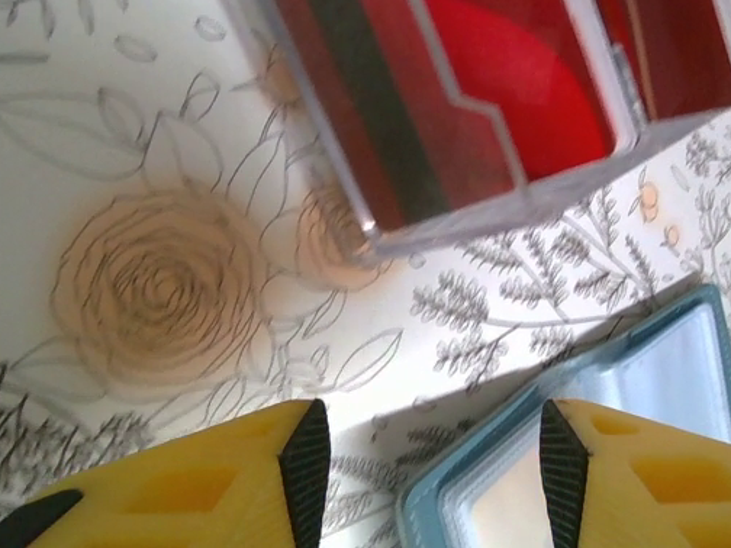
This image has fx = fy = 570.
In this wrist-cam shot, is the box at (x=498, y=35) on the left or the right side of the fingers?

Right.

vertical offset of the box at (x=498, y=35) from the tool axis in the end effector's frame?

0.057 m up.

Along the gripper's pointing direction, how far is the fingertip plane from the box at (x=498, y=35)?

0.038 m.

